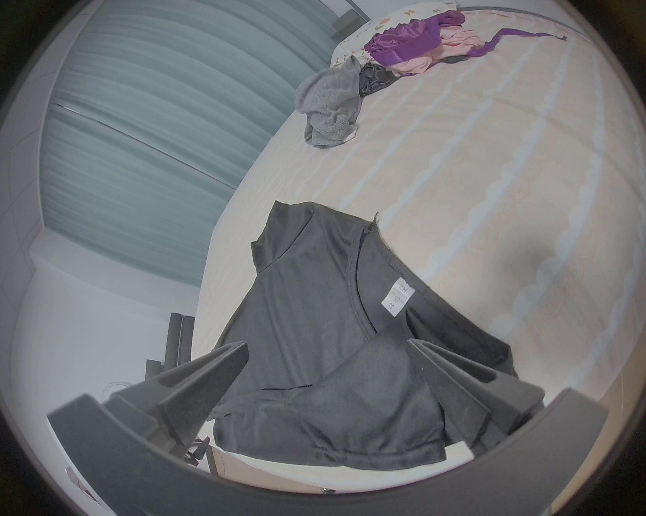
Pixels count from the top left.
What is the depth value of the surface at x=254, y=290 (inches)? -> 13.5 inches
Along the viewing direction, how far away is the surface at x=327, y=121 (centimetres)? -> 28.3 centimetres
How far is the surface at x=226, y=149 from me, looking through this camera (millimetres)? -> 1174 millimetres
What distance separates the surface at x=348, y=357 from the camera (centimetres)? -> 15.8 centimetres
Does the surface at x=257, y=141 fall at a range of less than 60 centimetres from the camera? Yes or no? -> no
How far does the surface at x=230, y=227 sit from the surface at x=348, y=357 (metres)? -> 0.819 metres
